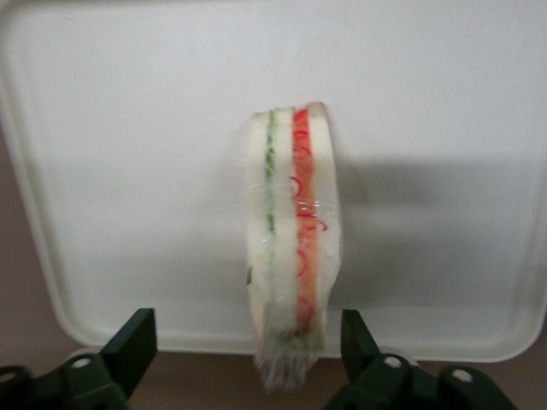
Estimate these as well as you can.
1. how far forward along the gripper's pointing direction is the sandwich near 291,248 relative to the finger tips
0.007 m
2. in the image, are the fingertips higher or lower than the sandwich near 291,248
lower
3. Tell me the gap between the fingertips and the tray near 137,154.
0.146 m
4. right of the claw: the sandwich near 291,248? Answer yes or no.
yes
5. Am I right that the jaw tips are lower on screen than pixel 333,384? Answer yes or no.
no
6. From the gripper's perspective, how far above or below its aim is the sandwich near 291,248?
0.032 m up
